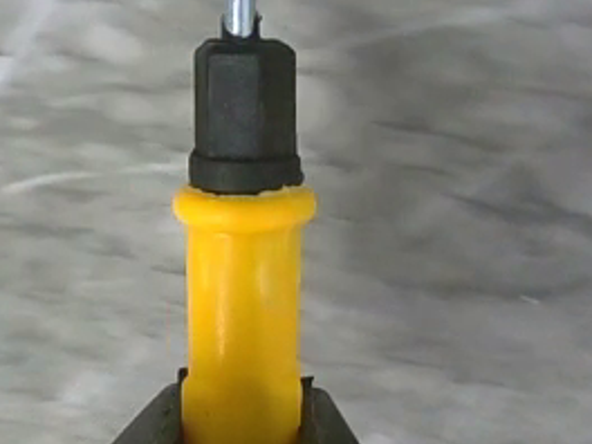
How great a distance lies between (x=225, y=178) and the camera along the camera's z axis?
4.32 inches

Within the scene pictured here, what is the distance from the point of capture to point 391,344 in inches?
7.05

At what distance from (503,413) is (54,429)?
0.339ft

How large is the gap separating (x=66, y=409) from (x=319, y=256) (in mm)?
75

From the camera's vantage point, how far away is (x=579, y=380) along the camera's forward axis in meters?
0.180

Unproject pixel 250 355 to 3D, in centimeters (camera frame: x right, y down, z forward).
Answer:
(-0.6, 1.7, 11.4)

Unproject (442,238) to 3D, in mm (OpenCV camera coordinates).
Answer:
(27, 3, 162)

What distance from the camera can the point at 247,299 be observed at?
0.368 feet

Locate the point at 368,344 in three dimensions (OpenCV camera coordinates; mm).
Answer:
(15, 25, 179)

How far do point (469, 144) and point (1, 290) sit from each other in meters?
0.098

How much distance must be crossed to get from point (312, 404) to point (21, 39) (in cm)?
7.6

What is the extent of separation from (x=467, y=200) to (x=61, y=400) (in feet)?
0.338

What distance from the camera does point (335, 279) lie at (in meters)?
0.170

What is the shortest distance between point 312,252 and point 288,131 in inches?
2.25

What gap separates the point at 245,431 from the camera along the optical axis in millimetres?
115

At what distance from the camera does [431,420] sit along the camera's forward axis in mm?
191

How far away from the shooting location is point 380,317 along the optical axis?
0.175m

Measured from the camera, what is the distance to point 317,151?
0.154 m
